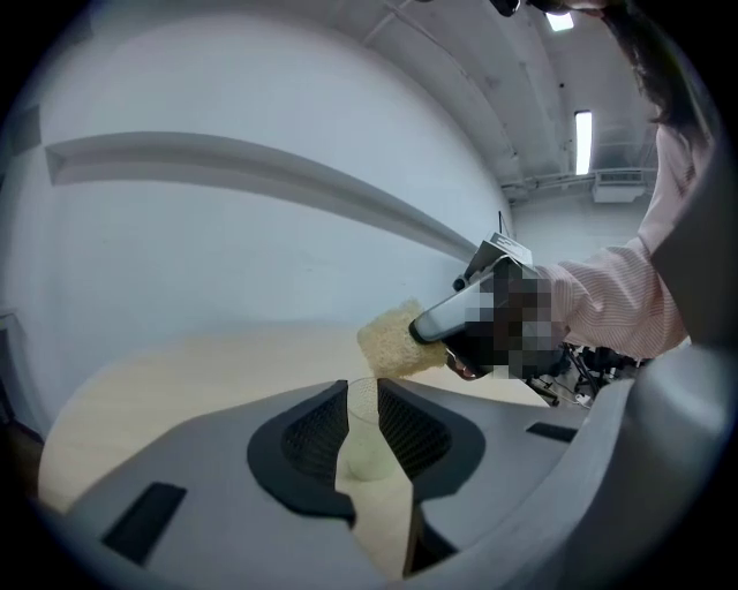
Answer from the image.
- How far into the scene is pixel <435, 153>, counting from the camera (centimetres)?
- 108.1 centimetres.
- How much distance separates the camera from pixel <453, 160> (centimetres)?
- 125.2 centimetres.
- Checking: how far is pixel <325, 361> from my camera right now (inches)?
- 16.0 inches.
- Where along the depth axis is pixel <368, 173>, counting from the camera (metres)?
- 0.746 metres.
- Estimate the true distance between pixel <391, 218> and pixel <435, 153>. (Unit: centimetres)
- 73.0 centimetres.
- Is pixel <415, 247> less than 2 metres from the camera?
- Yes.
